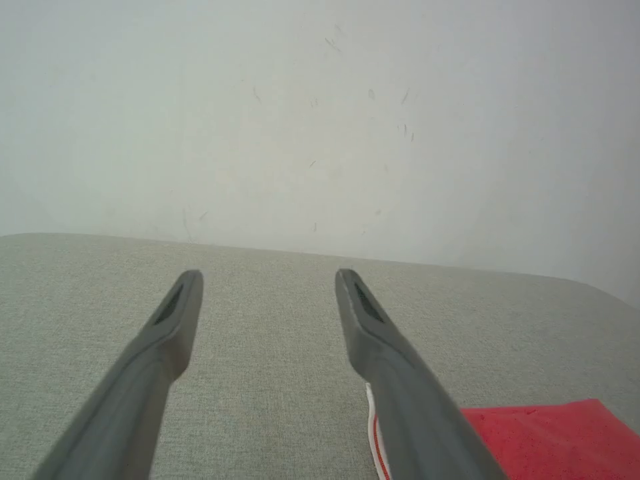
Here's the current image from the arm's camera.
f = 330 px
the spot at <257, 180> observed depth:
634 mm.
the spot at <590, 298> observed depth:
580 mm.
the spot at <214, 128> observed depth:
584 mm.
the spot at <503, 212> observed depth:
754 mm.
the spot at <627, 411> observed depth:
318 mm.
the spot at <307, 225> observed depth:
687 mm.
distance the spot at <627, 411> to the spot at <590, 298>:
314 mm.
